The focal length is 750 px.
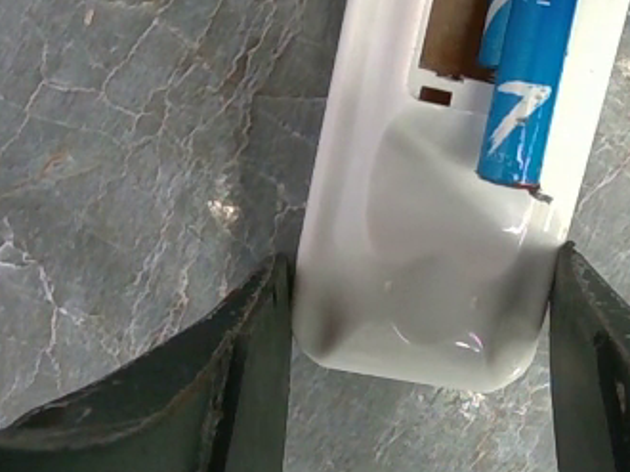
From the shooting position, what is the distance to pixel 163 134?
0.15 m

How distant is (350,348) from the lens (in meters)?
0.14

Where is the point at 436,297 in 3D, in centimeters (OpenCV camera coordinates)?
(2.2, 1.1, 13.7)

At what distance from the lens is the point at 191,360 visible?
9.8 cm

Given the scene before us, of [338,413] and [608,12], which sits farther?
[338,413]

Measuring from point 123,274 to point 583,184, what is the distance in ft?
0.31

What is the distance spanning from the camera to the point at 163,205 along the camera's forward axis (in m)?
0.15

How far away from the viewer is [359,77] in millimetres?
128

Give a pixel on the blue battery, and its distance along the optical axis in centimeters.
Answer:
[533, 62], 11.5 centimeters

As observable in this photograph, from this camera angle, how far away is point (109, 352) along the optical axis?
0.16 meters

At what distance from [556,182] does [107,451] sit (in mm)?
94

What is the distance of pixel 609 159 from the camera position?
145mm

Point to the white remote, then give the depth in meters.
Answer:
(398,272), 0.136 meters

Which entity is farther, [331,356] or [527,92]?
[331,356]

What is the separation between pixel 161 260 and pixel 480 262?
6.4cm

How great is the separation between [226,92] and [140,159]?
0.02 meters

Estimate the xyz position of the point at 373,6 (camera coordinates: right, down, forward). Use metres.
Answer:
(0.010, -0.039, 0.124)

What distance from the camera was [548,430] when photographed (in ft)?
0.53

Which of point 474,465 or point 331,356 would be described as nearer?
point 331,356
